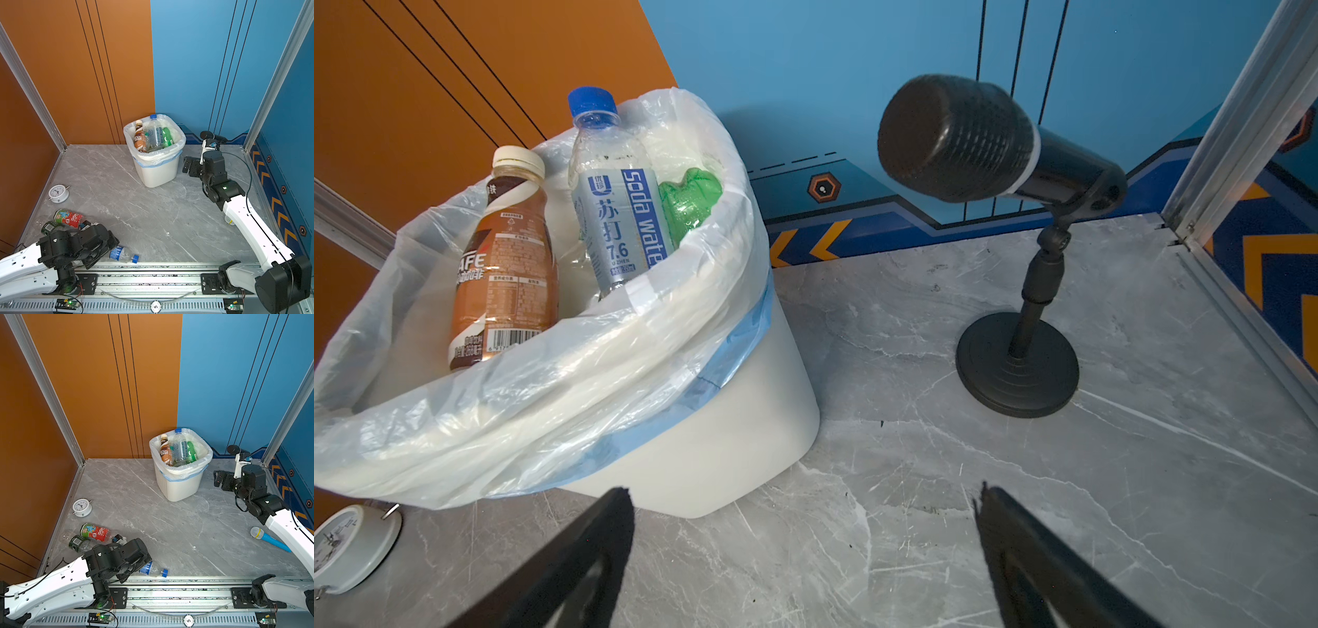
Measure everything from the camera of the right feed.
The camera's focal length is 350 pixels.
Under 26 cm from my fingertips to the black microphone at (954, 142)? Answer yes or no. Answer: Yes.
